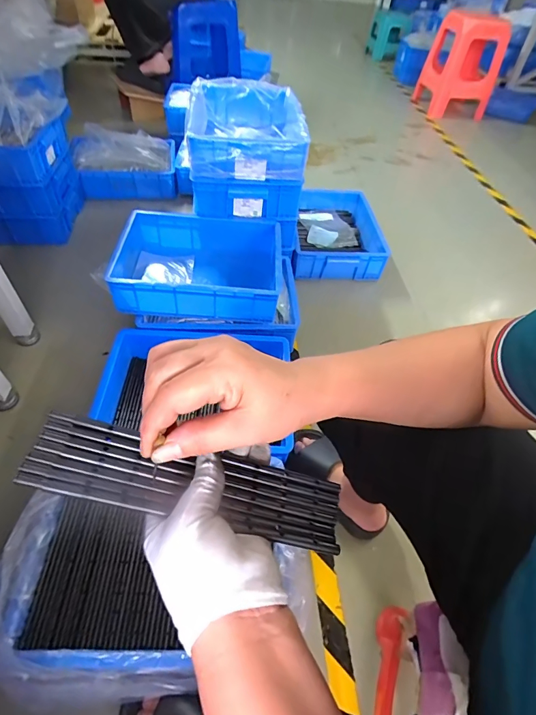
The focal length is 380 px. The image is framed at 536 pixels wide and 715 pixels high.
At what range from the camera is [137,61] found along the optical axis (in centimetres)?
222.0

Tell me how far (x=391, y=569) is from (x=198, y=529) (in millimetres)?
638

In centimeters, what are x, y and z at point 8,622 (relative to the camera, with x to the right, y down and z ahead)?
(-36.4, 37.1, 53.5)

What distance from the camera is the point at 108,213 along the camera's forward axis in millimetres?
1439

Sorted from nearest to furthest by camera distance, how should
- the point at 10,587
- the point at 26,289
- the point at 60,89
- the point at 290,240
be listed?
the point at 10,587, the point at 290,240, the point at 26,289, the point at 60,89

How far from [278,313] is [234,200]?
348 millimetres

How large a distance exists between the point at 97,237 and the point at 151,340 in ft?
2.38

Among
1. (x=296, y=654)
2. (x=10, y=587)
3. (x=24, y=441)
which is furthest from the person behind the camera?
(x=24, y=441)

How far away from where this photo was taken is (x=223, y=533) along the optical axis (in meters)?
0.23

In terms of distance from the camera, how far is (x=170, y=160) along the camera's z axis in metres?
1.56

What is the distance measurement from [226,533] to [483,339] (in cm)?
27.3

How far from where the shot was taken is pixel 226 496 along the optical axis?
11.07 inches

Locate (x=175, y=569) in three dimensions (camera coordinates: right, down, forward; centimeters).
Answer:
(-5.4, 12.3, 22.1)

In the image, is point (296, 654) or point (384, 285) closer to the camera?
point (296, 654)

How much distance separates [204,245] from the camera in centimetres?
111.1

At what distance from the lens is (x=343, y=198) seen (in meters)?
1.46

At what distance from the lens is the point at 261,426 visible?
9.54 inches

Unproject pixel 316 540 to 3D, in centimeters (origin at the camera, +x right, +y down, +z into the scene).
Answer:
(3.5, 13.4, 28.0)

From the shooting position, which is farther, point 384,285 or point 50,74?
point 50,74

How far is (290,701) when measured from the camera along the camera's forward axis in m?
0.19

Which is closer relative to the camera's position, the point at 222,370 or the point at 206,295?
the point at 222,370

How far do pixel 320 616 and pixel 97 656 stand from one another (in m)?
0.36

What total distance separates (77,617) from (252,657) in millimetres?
515
